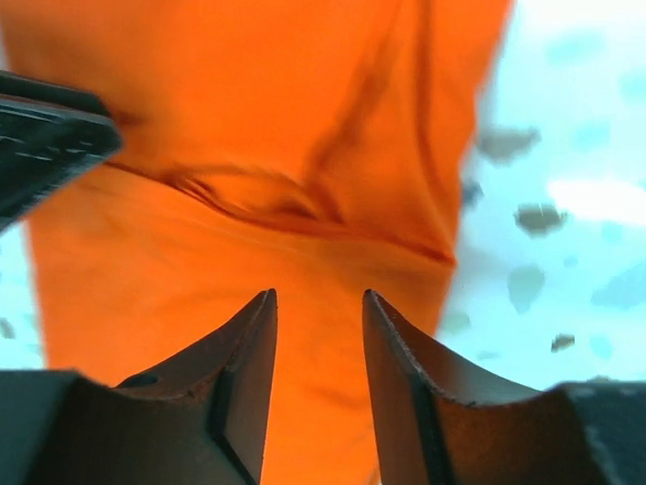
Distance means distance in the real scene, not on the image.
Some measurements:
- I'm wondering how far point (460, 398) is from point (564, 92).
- 12.2 cm
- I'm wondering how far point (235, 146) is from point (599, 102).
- 13.4 cm
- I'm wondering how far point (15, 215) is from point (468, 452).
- 16.8 cm
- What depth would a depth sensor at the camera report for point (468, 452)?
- 5.0 cm
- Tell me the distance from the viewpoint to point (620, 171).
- 14.4 cm
